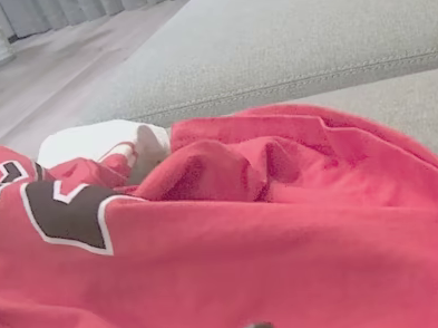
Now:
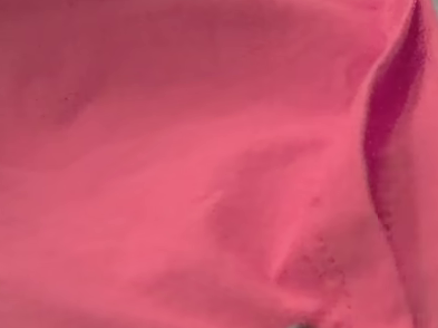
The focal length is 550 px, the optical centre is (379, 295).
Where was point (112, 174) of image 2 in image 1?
out of view
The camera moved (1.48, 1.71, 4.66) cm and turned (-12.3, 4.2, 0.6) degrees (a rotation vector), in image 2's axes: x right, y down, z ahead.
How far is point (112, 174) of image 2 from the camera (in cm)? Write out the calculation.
In image 1: out of view, so can't triangulate
Depth by eye ≈ 13.9 cm
